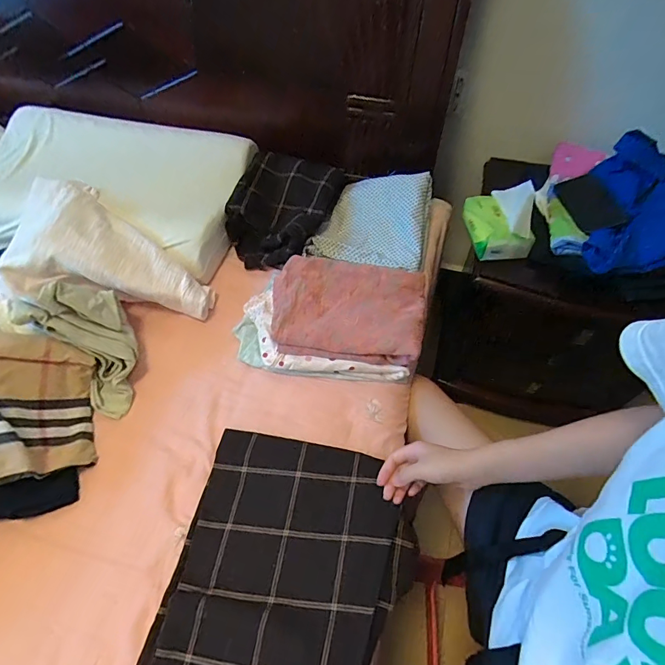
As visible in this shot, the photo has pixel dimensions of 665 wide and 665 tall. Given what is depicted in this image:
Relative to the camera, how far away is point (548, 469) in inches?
18.25

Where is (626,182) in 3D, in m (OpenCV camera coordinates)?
(0.568, -0.289, 0.810)

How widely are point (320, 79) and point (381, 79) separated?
0.539ft

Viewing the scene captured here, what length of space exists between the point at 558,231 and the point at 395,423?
0.482 metres

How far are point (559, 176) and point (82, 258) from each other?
36.44 inches

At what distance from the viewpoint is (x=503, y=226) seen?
30.78 inches

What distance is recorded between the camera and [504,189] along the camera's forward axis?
816 millimetres

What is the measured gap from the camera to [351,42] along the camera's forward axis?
2.083 ft

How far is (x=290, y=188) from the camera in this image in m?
0.892

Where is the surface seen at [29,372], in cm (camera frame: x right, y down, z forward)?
(-44.6, 5.8, 61.9)

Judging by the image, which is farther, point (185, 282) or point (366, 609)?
point (185, 282)

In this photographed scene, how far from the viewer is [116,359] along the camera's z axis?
672 mm

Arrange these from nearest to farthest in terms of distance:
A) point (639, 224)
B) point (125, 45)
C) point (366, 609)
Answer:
point (366, 609) < point (639, 224) < point (125, 45)

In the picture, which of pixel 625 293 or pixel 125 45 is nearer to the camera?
pixel 625 293

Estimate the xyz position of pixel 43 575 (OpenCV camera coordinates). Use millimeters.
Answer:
(-376, 316, 546)

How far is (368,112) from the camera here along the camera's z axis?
868mm

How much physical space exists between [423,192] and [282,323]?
0.407 m

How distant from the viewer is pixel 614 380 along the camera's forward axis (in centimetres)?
98.3

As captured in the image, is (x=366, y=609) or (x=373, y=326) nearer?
(x=366, y=609)

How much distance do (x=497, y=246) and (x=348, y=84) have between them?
0.411m

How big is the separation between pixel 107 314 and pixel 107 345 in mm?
56

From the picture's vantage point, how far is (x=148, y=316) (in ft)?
2.589

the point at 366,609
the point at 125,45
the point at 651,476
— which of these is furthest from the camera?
the point at 125,45
